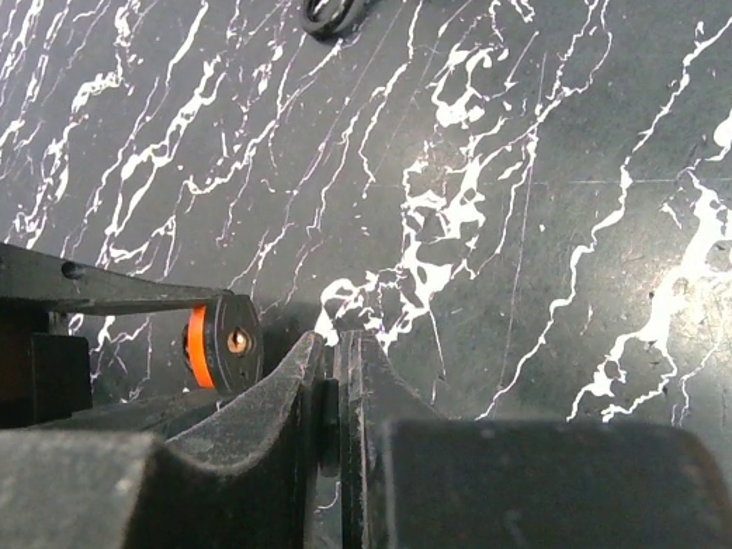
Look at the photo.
Input: I need to know which of the thin dark key at (328, 412) and the spot at pixel (224, 414) is farther from the camera.
Output: The thin dark key at (328, 412)
Input: What distance is the spot at pixel (9, 31) from the camera at (cm)?
Output: About 55.2 centimetres
Input: Tell me the distance from the viewpoint to the spot at pixel (496, 268). [cm]
Output: About 25.0 centimetres
